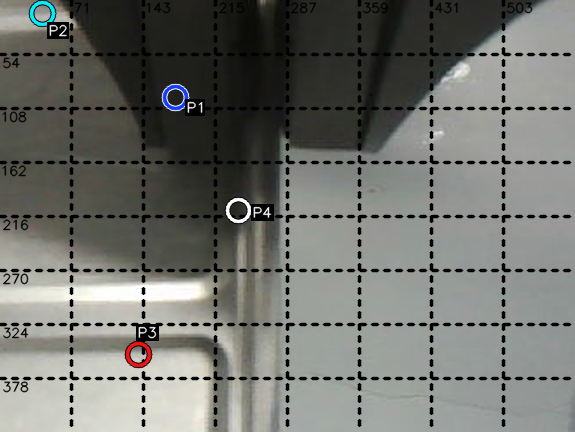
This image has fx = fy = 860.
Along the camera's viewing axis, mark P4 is 0.12 m out.
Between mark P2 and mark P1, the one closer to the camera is mark P1.
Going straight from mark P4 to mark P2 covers 0.05 m.
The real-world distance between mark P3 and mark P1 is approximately 0.04 m.
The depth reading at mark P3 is 0.12 m.
